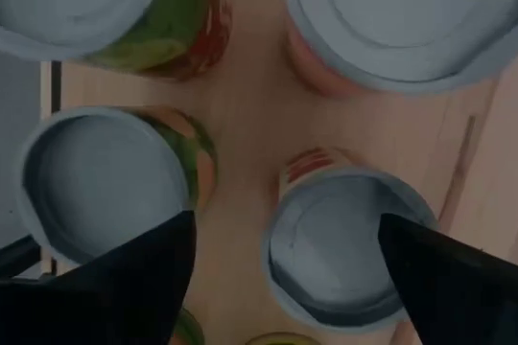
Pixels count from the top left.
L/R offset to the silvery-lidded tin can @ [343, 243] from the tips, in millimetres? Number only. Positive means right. 19
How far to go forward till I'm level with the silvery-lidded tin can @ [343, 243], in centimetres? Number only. 0.6
